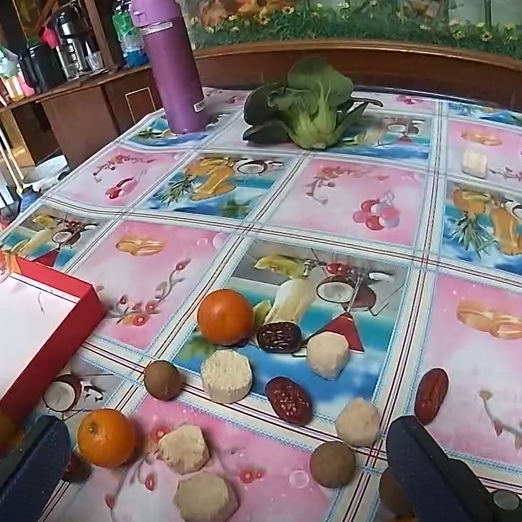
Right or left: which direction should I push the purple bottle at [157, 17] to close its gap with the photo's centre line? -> right
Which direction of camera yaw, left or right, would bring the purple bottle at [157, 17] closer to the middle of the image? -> left
